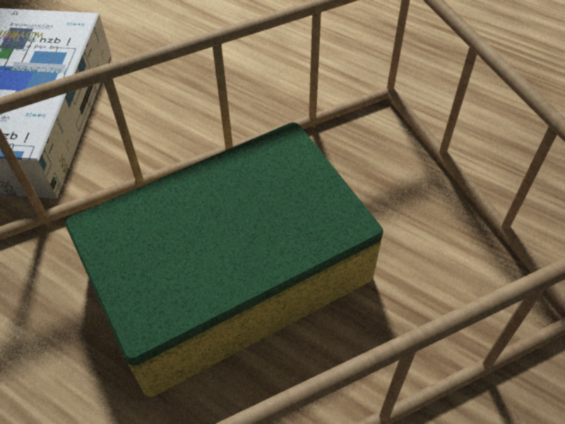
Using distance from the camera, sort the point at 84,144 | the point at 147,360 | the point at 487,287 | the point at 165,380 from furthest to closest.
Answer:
the point at 84,144, the point at 487,287, the point at 165,380, the point at 147,360

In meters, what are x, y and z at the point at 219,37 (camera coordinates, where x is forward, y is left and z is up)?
(0.262, 0.026, 0.073)

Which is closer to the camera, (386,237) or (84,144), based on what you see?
(386,237)

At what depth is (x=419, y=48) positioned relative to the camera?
37.3 cm

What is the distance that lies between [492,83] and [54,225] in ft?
0.81

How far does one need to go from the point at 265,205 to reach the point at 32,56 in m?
0.16

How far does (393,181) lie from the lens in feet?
1.03

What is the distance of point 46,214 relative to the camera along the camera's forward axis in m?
0.30

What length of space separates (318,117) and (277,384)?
144 millimetres

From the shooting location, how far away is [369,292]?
278 mm

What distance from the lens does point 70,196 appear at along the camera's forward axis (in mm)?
311

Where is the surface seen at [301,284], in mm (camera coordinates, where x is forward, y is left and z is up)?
(245, -8, -28)

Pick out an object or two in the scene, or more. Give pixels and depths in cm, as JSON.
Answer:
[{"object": "sponge", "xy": [224, 254], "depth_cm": 24.5}]

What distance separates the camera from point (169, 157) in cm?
32.5

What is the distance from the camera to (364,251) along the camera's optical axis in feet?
0.83

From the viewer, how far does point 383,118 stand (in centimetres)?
34.0

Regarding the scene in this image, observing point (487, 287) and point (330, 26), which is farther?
point (330, 26)

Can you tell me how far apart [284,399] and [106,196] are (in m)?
0.17
